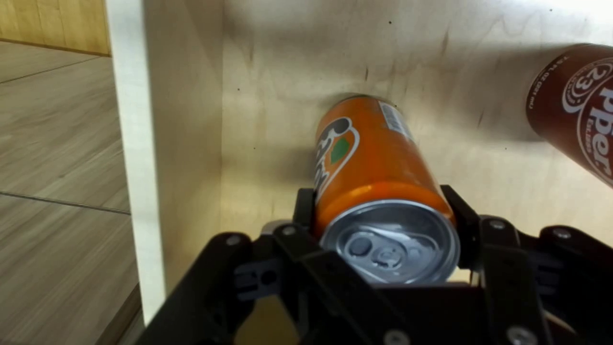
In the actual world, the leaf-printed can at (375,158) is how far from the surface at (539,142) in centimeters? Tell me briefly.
Around 13.5 centimetres.

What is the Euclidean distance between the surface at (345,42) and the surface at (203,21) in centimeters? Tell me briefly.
Straight line: 7.9 centimetres.

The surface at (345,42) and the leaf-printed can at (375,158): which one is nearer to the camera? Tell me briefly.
Going with the leaf-printed can at (375,158).

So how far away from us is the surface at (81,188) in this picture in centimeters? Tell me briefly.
Roughly 34.8 centimetres from the viewpoint.

